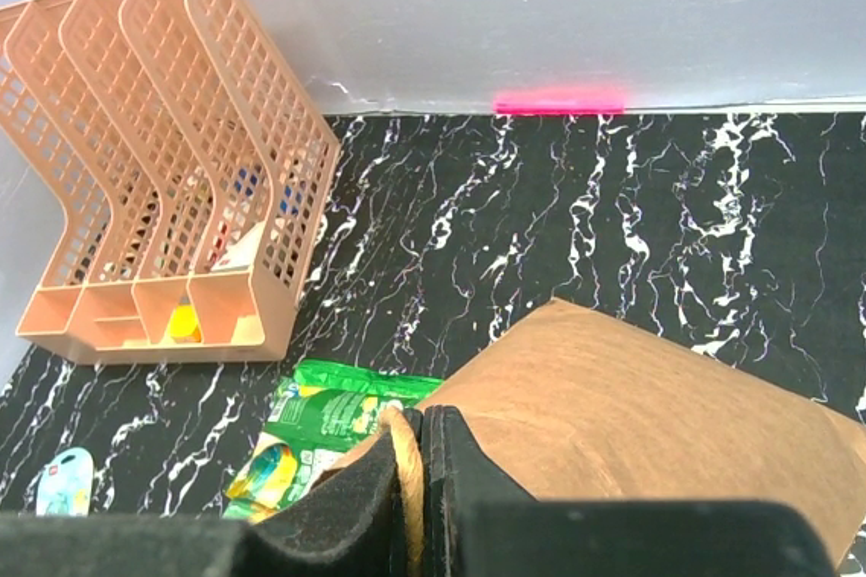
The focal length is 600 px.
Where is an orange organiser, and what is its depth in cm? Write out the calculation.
Position in the image: (143, 148)
Edge pixels: (39, 172), (334, 165)
Apparent size = sqrt((334 - 39)**2 + (172 - 165)**2) = 295 px
True size ~ 36.2 cm
Distance from the camera = focal length * true size / apparent size = 600 * 36.2 / 295 = 73.6 cm
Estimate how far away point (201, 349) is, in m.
0.671
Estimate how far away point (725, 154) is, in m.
0.608
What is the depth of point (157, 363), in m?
0.732
